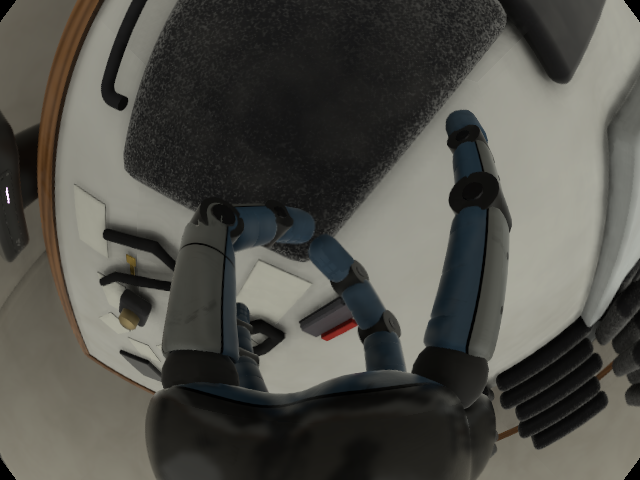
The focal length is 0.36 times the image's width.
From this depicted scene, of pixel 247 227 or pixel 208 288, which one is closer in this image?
pixel 208 288

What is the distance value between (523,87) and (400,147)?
0.17 m

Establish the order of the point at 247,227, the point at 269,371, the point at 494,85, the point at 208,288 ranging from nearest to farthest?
the point at 208,288 < the point at 247,227 < the point at 494,85 < the point at 269,371

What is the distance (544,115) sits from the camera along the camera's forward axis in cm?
14.2

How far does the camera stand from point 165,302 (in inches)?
12.51

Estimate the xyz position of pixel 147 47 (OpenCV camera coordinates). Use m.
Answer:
(-0.153, -0.171, 0.114)

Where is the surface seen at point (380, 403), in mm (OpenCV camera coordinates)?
(8, 21, 24)

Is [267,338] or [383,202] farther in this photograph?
[267,338]

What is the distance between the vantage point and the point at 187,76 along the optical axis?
107mm

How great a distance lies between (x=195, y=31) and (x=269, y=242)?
14.3 centimetres

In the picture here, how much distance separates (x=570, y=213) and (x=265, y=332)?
0.52 metres

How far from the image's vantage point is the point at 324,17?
3.58 inches

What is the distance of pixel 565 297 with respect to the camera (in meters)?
0.36

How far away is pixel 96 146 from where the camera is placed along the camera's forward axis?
162 millimetres

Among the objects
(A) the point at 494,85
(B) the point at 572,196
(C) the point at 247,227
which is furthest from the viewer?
(B) the point at 572,196

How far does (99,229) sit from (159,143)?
0.731ft

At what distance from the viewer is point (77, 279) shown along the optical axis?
0.30 meters

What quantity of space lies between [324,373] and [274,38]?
557mm

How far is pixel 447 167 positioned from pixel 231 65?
0.20 m

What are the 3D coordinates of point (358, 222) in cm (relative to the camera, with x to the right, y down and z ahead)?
(3.8, -1.7, 22.9)

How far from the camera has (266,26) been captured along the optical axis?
0.09 metres

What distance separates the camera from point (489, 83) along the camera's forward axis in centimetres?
13.7

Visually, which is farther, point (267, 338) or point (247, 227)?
point (267, 338)
